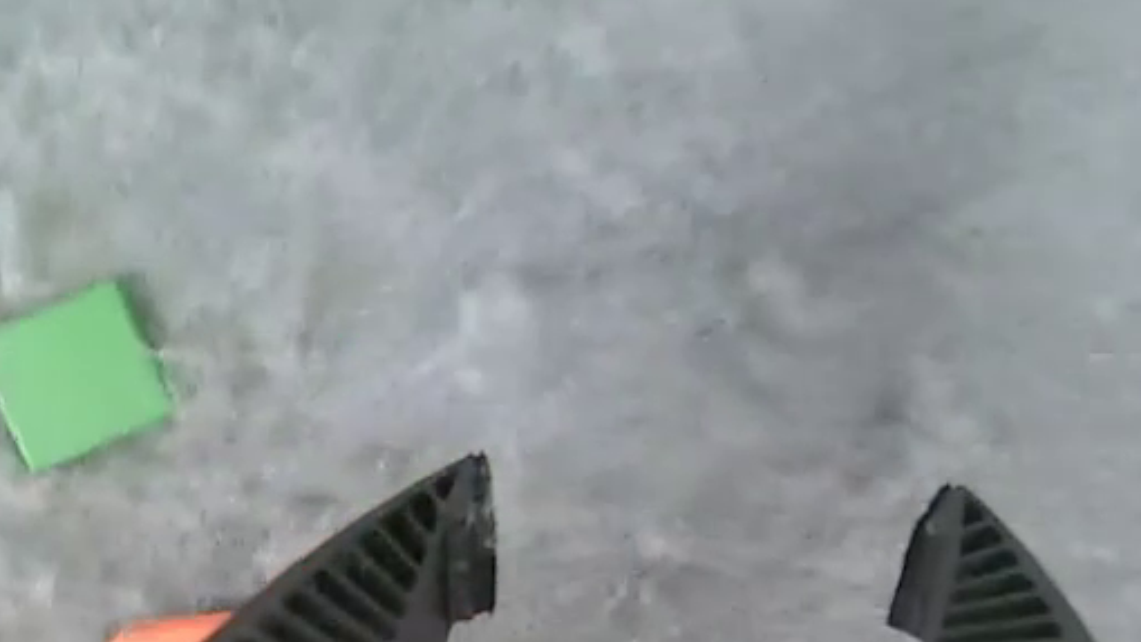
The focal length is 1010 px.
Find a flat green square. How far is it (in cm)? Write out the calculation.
Pixel: (72, 374)
Edges: (46, 304), (104, 447)
Apparent size = sqrt((104 - 46)^2 + (447 - 304)^2) = 154 px
Real size: about 3.8 cm
Depth = focal length * real size / apparent size = 1010 * 3.8 / 154 = 24.9 cm
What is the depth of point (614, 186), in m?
0.281
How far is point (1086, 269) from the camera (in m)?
0.321
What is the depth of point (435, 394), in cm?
27.2
